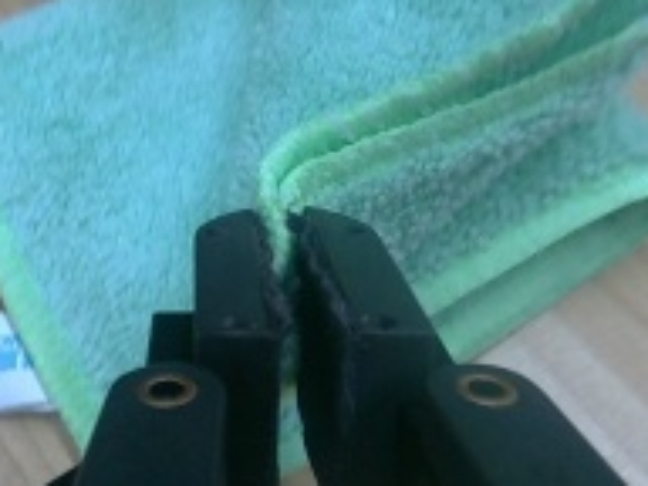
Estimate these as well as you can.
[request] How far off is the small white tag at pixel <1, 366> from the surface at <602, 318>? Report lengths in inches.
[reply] Approx. 4.6in.
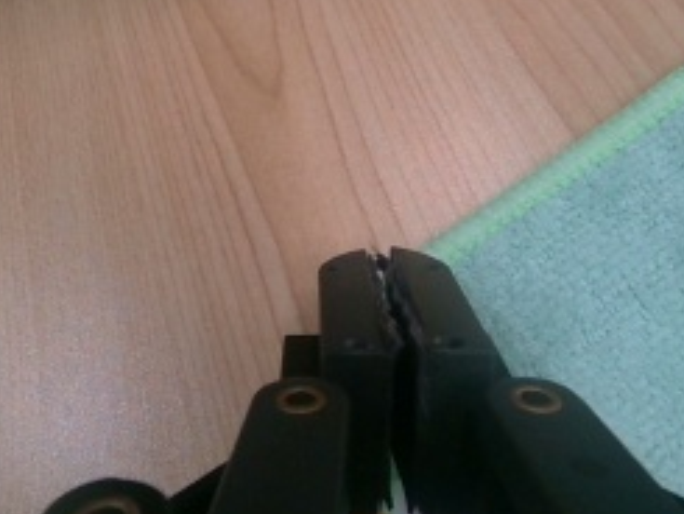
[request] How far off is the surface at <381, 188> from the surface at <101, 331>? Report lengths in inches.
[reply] Approx. 2.5in.
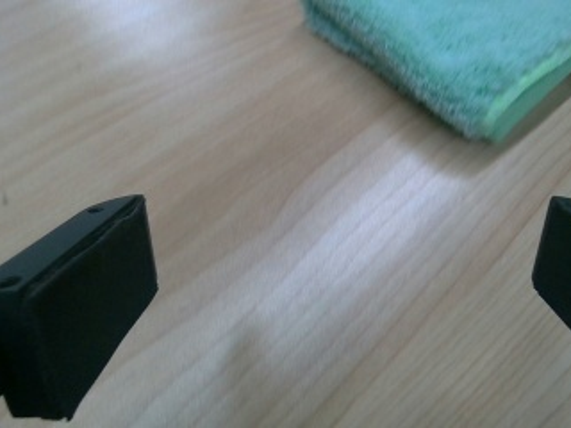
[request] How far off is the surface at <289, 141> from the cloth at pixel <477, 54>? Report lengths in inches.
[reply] Approx. 3.4in.
